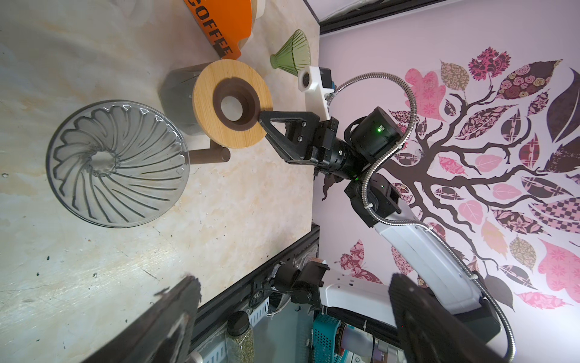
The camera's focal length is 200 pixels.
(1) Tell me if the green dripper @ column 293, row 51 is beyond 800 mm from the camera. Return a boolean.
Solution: False
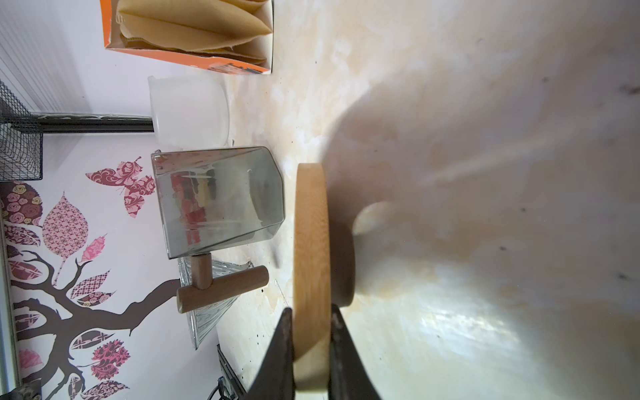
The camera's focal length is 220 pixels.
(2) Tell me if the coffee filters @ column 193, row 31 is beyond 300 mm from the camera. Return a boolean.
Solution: False
